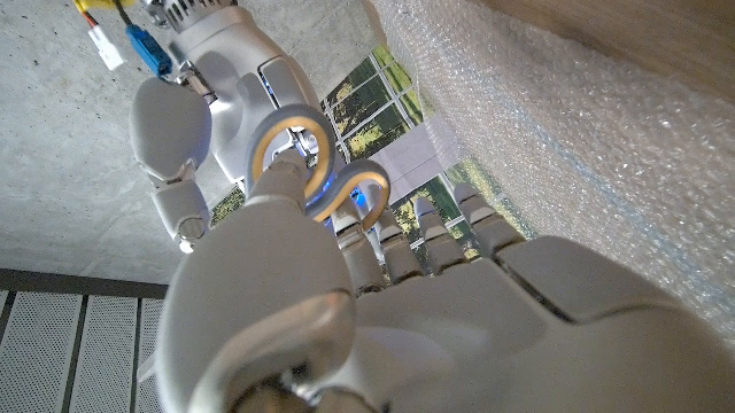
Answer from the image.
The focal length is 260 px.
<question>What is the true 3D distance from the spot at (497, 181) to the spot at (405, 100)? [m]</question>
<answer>0.35 m.</answer>
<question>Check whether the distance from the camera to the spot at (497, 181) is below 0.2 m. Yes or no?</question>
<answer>No.</answer>
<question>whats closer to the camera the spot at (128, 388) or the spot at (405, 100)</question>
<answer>The spot at (405, 100).</answer>
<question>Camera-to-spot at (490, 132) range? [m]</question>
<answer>0.40 m.</answer>
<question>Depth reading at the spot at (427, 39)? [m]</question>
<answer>0.42 m.</answer>
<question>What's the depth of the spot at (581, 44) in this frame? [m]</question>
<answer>0.18 m.</answer>
